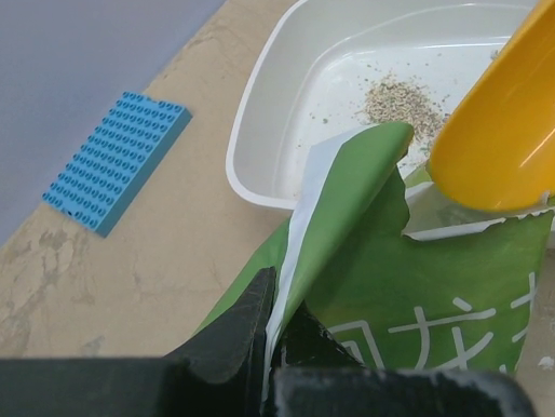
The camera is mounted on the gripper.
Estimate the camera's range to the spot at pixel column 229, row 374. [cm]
6.6 centimetres
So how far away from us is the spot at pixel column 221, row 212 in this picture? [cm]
46.4 centimetres
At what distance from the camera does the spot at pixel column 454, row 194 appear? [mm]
183 millimetres
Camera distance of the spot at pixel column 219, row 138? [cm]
52.2 centimetres
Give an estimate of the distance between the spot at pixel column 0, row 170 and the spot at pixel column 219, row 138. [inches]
11.9 inches
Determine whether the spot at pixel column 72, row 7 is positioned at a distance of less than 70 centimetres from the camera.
Yes
